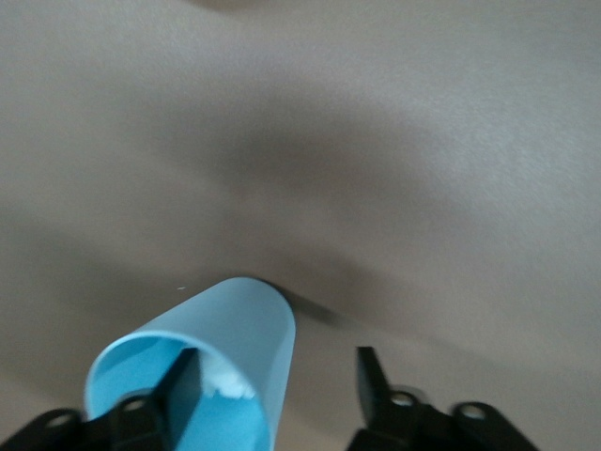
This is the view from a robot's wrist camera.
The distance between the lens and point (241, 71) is 179 mm.
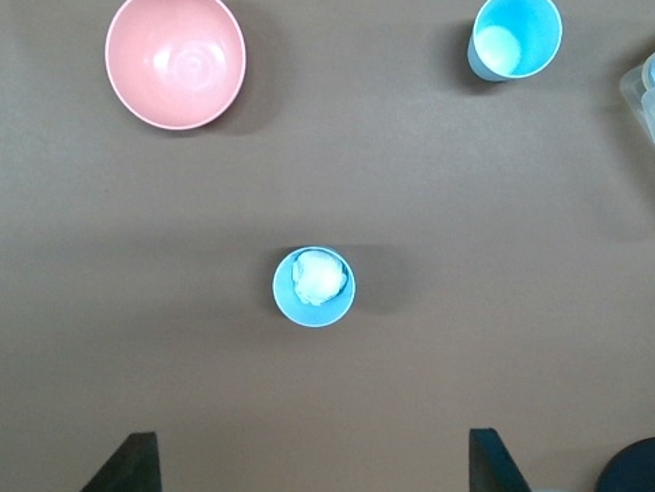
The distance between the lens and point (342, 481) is 606 mm.
